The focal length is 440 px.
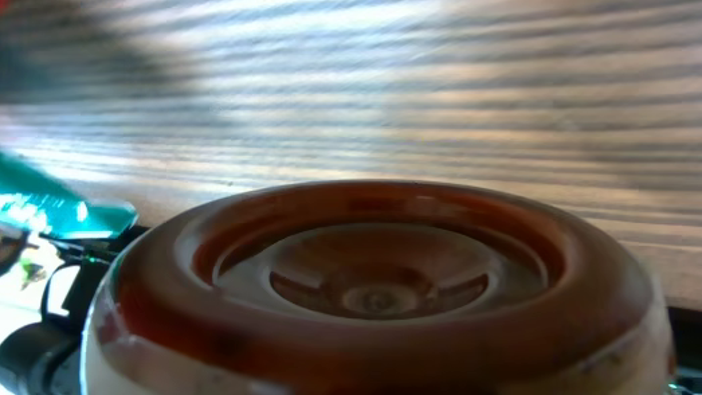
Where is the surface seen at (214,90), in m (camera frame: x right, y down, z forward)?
(-0.042, -0.033, 0.137)

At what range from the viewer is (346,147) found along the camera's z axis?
146 mm

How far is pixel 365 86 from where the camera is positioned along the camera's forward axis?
112 mm

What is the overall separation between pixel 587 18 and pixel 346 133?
78 mm

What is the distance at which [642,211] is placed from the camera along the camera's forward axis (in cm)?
12.8

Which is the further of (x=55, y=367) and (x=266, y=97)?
(x=55, y=367)

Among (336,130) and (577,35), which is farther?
(336,130)

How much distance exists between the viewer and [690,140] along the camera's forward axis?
0.308ft

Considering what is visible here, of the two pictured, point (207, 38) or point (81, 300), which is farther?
point (81, 300)

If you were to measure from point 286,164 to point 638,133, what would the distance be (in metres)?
0.120

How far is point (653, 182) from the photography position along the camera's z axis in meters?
0.113

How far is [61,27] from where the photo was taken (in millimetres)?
130

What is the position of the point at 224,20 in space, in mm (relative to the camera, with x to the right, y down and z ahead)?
(-29, -42, 105)

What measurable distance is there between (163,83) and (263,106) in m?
0.034

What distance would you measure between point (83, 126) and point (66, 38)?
0.079 metres

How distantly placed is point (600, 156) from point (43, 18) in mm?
158

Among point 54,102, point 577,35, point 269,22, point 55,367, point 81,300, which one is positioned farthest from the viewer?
point 81,300

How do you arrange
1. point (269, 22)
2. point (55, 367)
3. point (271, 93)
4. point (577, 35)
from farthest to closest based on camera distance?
1. point (55, 367)
2. point (271, 93)
3. point (269, 22)
4. point (577, 35)

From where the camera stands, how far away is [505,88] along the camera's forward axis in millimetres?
97

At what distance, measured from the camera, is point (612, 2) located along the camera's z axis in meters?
0.070

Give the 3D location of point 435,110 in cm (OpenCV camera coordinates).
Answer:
(2.2, -2.3, 11.4)

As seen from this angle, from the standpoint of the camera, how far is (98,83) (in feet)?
0.516

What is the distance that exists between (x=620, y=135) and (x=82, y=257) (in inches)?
17.63
